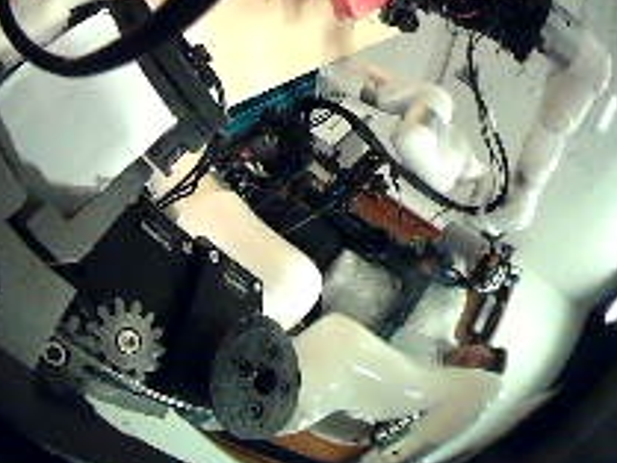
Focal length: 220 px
measured depth of the surface at column 190, row 199: 24.5 cm
distance from the surface at column 190, row 199 to the surface at column 249, row 19: 25.6 cm
camera depth of the surface at column 255, row 33: 22.1 cm
the surface at column 464, row 113 rearward offset from the surface at column 397, row 145: 59.6 cm
the surface at column 249, row 19 z distance from camera: 19.4 cm
lens-to-surface at column 225, row 225 distance: 24.0 cm
the surface at column 361, row 190 distance from lens: 37.2 cm
